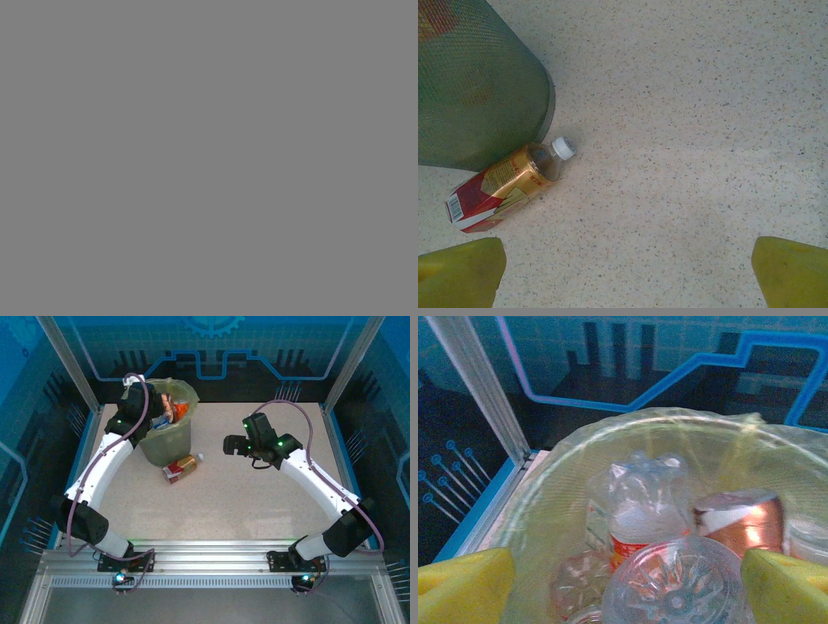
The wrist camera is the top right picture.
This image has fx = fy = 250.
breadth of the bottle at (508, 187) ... 66mm.
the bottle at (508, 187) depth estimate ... 311mm.
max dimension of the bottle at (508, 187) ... 183mm.
